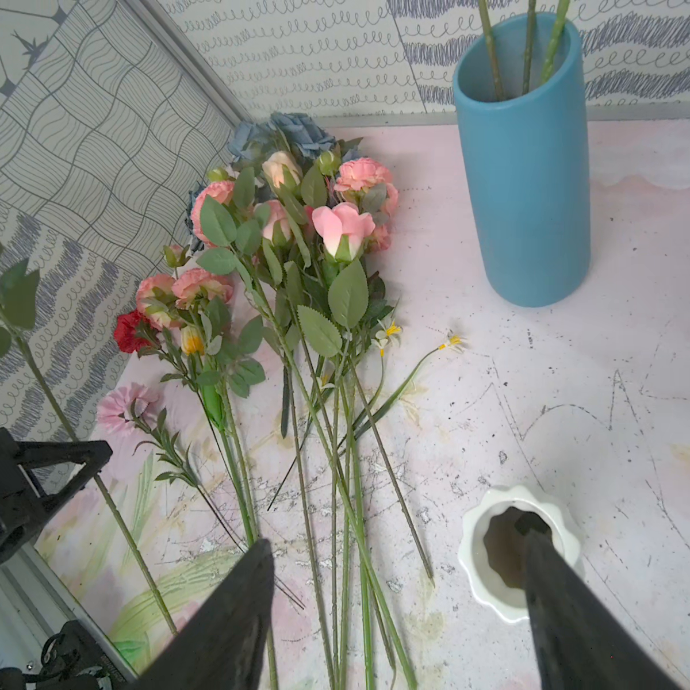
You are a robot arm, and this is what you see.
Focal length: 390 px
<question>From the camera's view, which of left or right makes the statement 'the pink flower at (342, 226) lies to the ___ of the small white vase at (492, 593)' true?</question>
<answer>Left.</answer>
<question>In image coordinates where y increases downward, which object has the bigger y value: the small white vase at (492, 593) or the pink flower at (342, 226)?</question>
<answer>The small white vase.</answer>
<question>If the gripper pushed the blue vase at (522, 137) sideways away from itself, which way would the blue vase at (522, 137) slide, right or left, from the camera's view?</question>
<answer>Right.</answer>
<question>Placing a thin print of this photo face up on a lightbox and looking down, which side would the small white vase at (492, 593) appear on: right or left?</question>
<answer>Right.</answer>
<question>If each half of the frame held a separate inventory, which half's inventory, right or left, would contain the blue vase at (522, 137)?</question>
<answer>Right.</answer>
